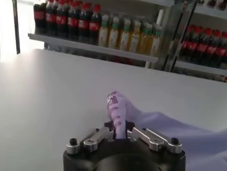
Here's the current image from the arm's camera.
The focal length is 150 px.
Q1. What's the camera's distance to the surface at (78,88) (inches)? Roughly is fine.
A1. 13 inches.

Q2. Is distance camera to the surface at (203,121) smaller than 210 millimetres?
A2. No.

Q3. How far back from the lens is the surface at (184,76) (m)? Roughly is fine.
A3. 0.57 metres.

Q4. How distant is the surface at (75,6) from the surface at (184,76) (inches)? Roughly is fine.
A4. 32 inches.

